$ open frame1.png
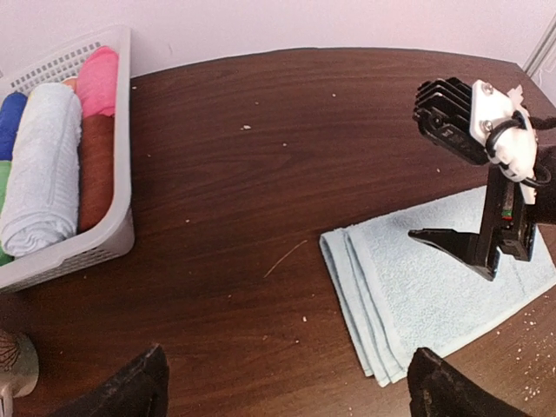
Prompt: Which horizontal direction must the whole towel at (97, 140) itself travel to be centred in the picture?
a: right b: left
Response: a: right

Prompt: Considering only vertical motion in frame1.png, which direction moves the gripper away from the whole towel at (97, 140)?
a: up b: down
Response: b: down

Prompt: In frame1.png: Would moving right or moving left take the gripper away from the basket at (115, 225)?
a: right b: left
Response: a: right

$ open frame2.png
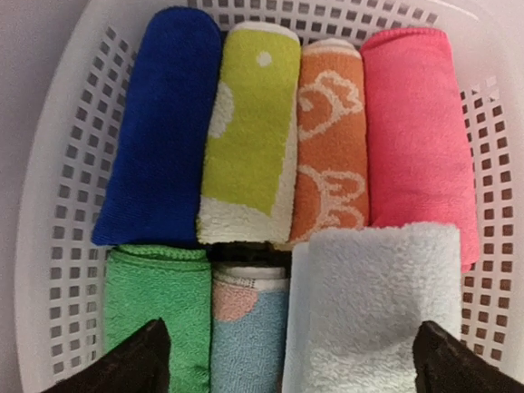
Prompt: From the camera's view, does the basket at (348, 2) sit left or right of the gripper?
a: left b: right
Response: b: right

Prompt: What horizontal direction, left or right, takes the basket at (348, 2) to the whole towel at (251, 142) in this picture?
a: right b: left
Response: b: left

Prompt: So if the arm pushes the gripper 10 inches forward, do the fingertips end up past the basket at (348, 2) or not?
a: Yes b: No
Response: a: Yes

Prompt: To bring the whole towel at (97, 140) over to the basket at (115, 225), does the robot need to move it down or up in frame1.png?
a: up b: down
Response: b: down

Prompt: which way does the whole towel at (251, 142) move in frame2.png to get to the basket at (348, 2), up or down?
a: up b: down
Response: a: up

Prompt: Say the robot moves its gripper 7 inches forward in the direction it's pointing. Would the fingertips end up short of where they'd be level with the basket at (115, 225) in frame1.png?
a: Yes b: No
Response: b: No

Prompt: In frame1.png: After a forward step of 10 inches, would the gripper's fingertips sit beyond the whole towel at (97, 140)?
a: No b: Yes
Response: b: Yes

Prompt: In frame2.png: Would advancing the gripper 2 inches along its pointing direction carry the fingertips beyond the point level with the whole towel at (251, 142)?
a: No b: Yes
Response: a: No

